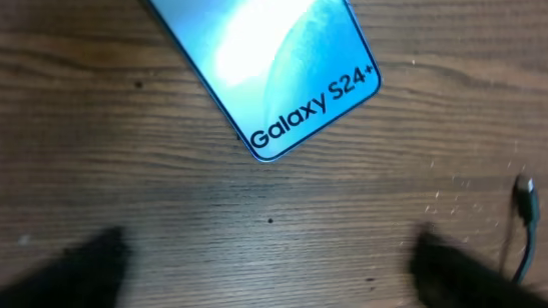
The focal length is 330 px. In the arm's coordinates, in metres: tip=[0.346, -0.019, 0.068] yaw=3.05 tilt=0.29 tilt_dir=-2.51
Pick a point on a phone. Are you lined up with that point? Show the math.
Phone: at (248, 4)
Going straight down, the gripper lands at: (241, 154)
Offset right in the picture ≈ 0.003 m
Offset up in the picture ≈ 0.073 m
Picture right, in the arm's axes = (cos(yaw), sin(yaw)) = (cos(3.05), sin(3.05)) = (-0.996, 0.091)
Picture up, in the arm's axes = (-sin(yaw), cos(yaw)) = (-0.091, -0.996)
Move = offset right · picture right + offset up · picture up = 0.003 · (-0.996, 0.091) + 0.073 · (-0.091, -0.996) = (-0.010, -0.072) m
Target = tip + move = (0.346, -0.019) + (-0.010, -0.072) = (0.336, -0.091) m
Distance to move = √((-0.010)² + (-0.072)²) = 0.073 m
Lined up (within 0.02 m)? 0.073 ≥ 0.02, so no
